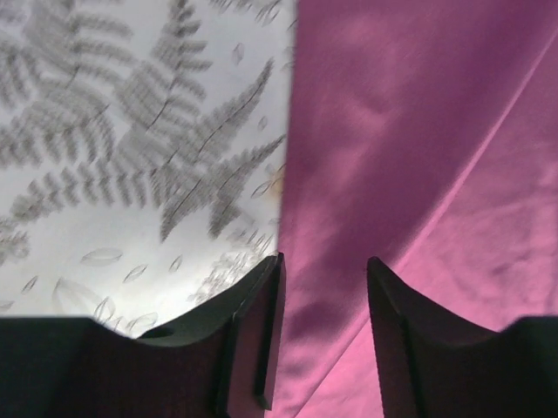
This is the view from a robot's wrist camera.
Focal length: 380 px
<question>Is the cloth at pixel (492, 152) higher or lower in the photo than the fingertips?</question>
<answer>higher</answer>
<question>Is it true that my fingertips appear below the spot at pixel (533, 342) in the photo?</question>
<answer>no</answer>
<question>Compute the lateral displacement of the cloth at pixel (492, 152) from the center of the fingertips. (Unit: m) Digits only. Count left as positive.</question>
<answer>-0.088</answer>
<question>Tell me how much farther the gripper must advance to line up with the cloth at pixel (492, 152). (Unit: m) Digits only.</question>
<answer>0.069</answer>
